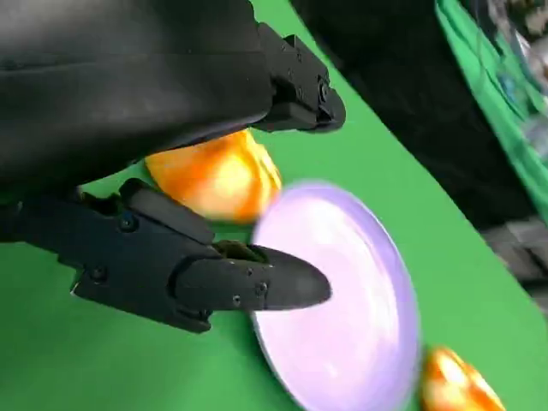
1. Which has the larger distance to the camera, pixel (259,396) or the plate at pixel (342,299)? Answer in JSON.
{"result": "plate at pixel (342,299)"}
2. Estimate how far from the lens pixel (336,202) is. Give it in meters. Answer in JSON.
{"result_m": 0.32}
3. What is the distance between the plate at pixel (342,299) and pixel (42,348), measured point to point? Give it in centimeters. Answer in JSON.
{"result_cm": 22}
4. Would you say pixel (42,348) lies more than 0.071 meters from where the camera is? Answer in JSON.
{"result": true}
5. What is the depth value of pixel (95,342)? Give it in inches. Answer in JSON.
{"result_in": 7}
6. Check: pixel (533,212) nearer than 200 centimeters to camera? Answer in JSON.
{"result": true}
